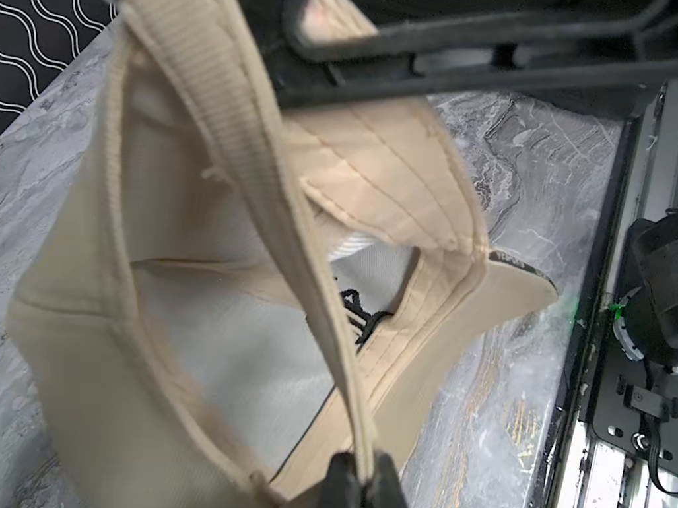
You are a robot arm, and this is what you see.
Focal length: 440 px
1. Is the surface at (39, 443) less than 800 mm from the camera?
Yes.
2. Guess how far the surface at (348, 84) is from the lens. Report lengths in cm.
About 8 cm.
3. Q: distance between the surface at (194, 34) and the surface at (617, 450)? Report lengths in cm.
About 40 cm.
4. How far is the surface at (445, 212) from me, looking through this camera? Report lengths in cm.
About 14 cm.
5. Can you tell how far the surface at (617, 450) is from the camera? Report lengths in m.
About 0.34 m.
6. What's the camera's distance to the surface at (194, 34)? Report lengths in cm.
About 7 cm.
